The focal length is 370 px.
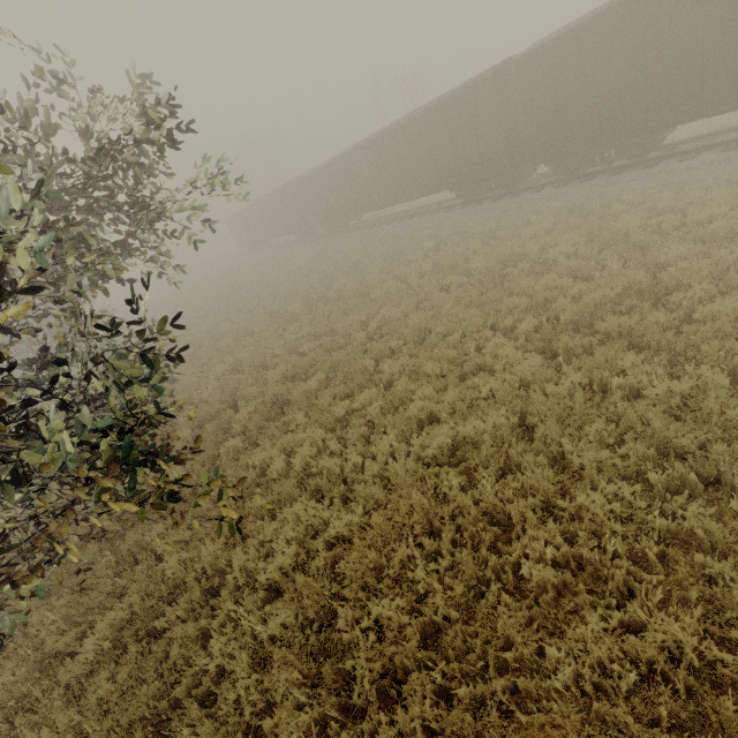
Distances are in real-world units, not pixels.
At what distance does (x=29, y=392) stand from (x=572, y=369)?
8.85 m

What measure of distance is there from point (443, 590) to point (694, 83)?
15011mm

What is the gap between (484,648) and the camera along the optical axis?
151 inches

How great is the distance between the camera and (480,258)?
12.4 meters

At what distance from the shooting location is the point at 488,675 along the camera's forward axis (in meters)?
3.68

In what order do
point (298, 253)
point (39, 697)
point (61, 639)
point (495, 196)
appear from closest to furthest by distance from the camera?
point (39, 697), point (61, 639), point (495, 196), point (298, 253)

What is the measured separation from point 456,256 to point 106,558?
1366 cm

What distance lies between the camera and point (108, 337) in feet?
10.5

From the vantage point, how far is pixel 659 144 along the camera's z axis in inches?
537

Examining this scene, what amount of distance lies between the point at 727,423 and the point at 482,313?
4801mm

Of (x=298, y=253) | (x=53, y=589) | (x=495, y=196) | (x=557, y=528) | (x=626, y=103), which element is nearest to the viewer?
(x=557, y=528)

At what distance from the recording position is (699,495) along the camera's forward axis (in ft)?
14.0

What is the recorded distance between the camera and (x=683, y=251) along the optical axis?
747 cm

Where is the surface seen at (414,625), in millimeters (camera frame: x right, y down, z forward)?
(497, 2798, 4023)

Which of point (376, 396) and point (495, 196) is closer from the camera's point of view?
point (376, 396)

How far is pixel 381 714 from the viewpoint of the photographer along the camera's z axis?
3320 mm

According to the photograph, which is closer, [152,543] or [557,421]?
[557,421]

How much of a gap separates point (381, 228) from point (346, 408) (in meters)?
19.0

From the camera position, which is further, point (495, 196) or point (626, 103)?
point (495, 196)

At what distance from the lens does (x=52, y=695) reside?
4934 mm

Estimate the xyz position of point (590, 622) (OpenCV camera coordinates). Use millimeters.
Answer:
(2051, 2339, 3410)
